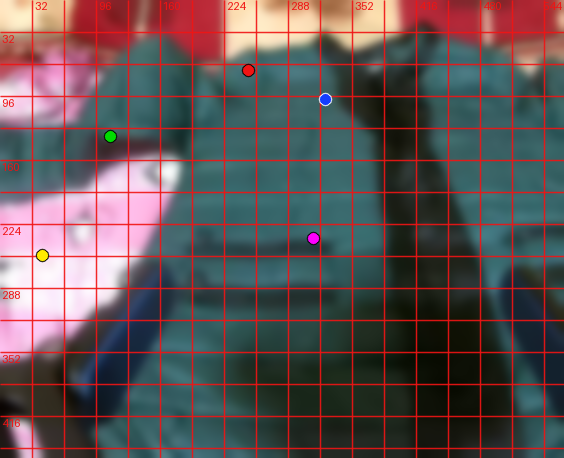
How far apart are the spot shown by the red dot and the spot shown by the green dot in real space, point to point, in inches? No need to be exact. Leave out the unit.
9
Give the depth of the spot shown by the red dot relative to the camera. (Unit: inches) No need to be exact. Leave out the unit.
20
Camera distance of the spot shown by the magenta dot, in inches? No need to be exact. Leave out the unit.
12
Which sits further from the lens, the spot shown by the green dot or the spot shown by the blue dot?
spot shown by the blue dot
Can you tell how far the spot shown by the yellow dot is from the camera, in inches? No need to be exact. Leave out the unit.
14
